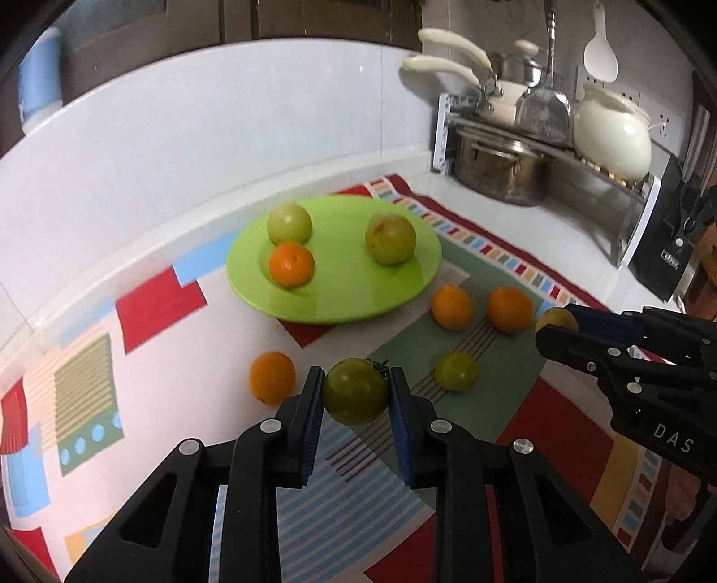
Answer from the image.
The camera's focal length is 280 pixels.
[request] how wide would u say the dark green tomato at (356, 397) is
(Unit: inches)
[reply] 1.0 inches
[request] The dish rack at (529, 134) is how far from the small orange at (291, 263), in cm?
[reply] 40.8 centimetres
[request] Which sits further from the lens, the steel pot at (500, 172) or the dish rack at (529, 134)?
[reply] the steel pot
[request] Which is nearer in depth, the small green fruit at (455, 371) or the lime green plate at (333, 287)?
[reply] the small green fruit
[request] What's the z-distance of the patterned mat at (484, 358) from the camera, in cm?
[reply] 19.5 centimetres
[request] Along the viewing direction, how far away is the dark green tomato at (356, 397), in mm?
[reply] 101 millimetres
